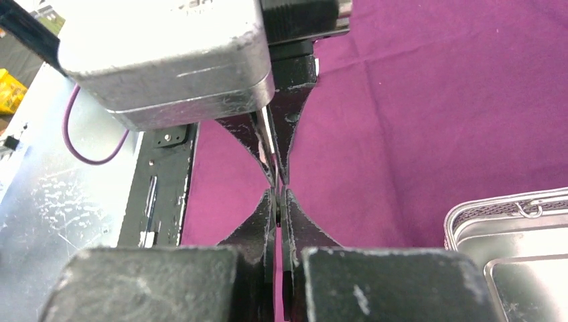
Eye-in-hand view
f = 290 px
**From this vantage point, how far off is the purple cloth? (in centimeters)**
From the lens, the purple cloth is about 39.6 cm away.

